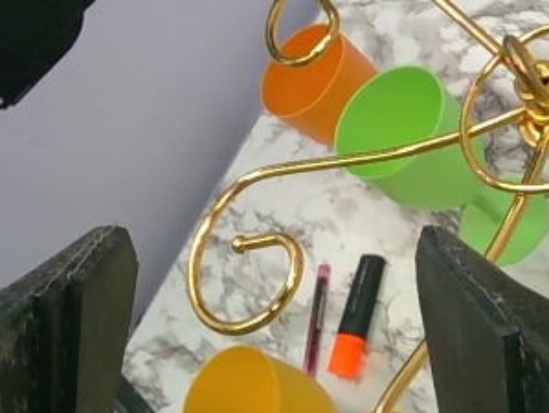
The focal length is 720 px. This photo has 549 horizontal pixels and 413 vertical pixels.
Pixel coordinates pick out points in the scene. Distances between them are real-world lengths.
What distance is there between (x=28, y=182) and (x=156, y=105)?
0.163 meters

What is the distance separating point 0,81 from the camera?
327 mm

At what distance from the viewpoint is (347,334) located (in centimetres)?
60.4

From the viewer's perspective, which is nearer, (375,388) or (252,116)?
(375,388)

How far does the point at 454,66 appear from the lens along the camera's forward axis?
2.180ft

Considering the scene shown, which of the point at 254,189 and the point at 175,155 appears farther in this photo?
the point at 175,155

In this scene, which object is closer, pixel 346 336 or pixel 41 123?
pixel 346 336

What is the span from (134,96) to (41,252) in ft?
0.645

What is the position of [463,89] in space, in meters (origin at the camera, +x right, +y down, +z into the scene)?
(0.173, -0.107, 0.646)

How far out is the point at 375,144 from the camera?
493 mm

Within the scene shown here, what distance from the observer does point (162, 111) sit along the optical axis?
32.40 inches

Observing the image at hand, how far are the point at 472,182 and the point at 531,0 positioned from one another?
0.251 metres

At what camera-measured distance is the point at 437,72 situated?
0.677m

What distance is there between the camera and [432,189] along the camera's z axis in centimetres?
46.2

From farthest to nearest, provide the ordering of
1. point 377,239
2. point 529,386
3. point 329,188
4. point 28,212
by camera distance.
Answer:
point 28,212 > point 329,188 > point 377,239 > point 529,386

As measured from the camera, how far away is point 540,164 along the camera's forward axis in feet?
0.641

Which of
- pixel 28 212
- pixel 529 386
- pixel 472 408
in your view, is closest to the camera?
pixel 529 386

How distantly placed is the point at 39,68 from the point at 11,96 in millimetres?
18

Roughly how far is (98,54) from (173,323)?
0.983 feet

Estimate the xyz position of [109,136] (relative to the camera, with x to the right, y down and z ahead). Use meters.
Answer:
(-0.181, -0.077, 0.794)

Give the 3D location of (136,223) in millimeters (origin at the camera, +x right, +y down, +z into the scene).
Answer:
(-159, 18, 845)

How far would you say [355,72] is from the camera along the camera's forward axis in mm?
523

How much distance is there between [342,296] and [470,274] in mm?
540
